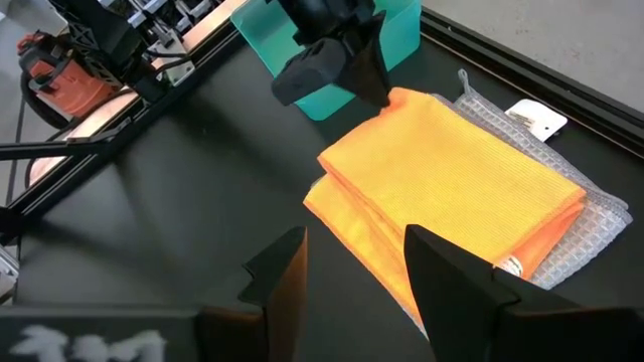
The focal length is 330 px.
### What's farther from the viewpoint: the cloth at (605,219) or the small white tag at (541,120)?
The small white tag.

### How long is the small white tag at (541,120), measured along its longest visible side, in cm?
Roughly 4.4 cm.

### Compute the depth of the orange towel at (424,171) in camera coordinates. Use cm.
Roughly 29.9 cm.

